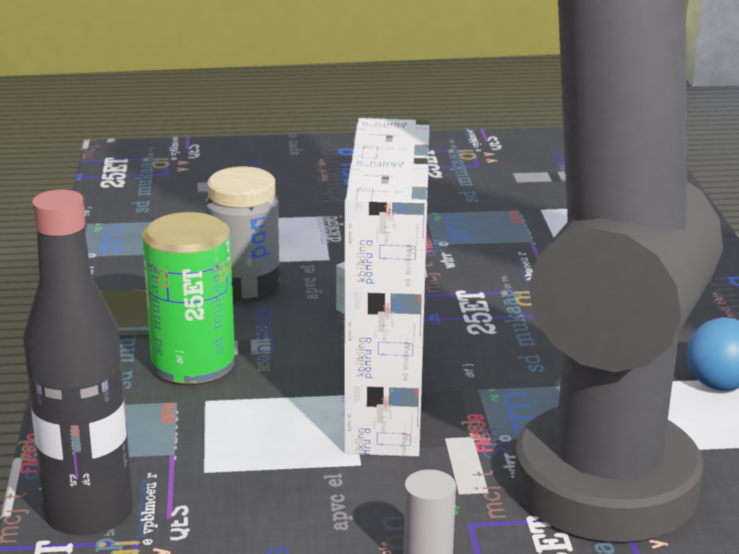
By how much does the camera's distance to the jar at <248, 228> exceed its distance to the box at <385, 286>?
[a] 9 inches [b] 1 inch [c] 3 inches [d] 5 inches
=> [a]
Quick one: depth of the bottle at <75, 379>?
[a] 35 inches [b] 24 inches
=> [a]
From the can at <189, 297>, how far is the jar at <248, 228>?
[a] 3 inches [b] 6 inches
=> [b]
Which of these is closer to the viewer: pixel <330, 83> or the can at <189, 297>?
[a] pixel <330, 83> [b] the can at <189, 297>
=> [b]
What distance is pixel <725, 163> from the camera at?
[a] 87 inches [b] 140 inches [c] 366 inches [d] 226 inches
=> [b]
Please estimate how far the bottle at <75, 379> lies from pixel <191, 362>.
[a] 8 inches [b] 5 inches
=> [a]
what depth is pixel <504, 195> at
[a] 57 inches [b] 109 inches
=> [a]
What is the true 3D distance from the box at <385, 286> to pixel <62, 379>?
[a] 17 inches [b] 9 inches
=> [b]
